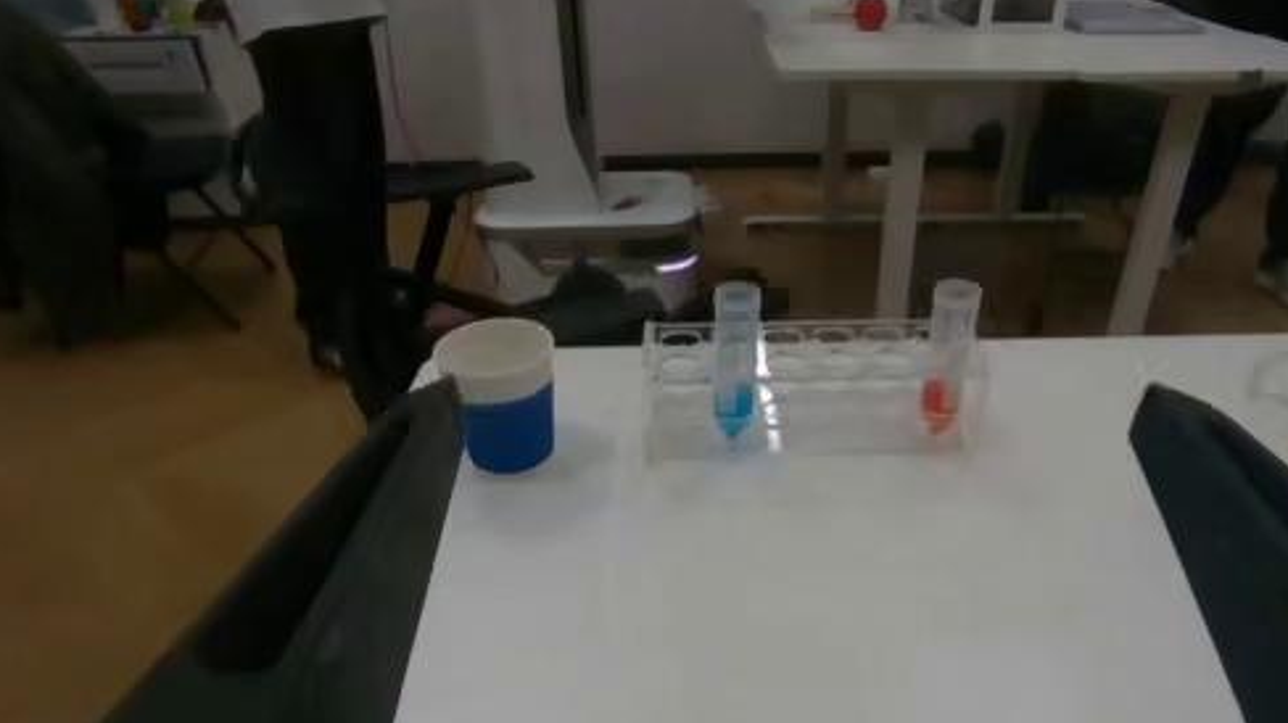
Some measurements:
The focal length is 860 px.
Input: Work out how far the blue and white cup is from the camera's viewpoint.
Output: In this image, the depth of the blue and white cup is roughly 58.5 cm.
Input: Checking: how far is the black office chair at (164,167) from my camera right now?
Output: From the lens, the black office chair at (164,167) is about 220.2 cm away.
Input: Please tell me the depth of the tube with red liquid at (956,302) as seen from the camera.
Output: The camera's distance to the tube with red liquid at (956,302) comes out to 55.0 cm.
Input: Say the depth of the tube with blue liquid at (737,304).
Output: From the viewpoint of this photo, the tube with blue liquid at (737,304) is 55.3 cm away.
